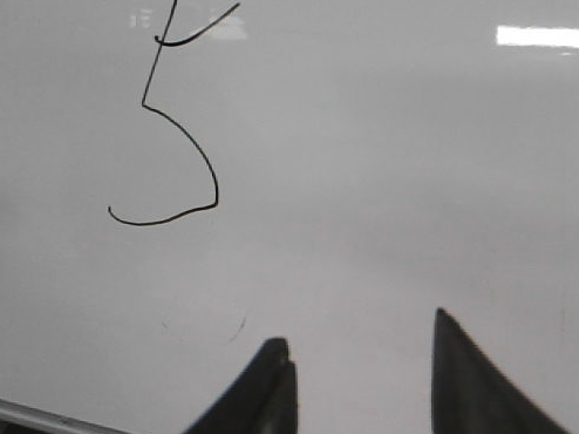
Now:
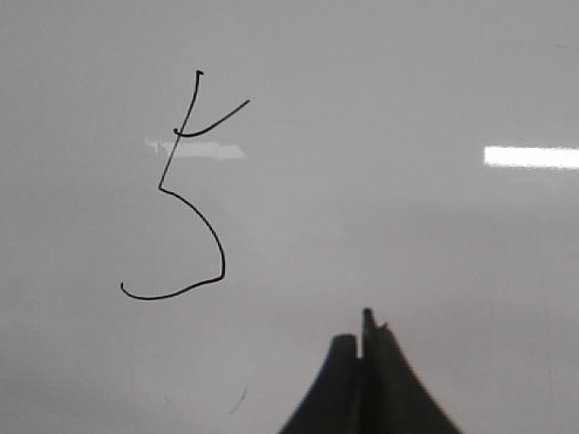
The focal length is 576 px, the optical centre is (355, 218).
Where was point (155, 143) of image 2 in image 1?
[135, 53]
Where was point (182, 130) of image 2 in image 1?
[164, 38]
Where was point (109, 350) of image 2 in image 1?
[101, 274]
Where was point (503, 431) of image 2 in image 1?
[510, 368]
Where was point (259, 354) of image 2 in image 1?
[257, 284]
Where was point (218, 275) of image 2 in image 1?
[211, 201]
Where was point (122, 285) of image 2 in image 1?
[110, 209]
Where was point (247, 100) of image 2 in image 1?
[237, 3]
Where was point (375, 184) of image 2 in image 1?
[383, 106]
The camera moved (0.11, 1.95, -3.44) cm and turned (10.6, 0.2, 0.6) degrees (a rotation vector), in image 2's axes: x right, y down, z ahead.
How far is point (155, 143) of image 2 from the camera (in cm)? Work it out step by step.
In image 1: (135, 53)
Lens distortion: small
Without the rotation = (135, 53) rotated by (-10.6, -0.2, -0.6) degrees = (139, 166)
Parallax in y = 166 - 143 = 23 px
Pixels from centre = 166 - 218 = -52 px
Depth = (focal length * move down - pixels from centre * move ahead) / parallax = (576 * 1.95 - (-52) * (-3.44)) / 23 = (1123.2 - 178.88) / 23 = 944.32 / 23 = 41.1 cm
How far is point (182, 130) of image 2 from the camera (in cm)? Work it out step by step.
In image 1: (164, 38)
Lens distortion: small
Without the rotation = (164, 38) rotated by (-10.6, -0.2, -0.6) degrees = (168, 152)
Parallax in y = 152 - 130 = 22 px
Pixels from centre = 152 - 218 = -66 px
Depth = (focal length * move down - pixels from centre * move ahead) / parallax = (576 * 1.95 - (-66) * (-3.44)) / 22 = (1123.2 - 227.04) / 22 = 896.16 / 22 = 40.7 cm
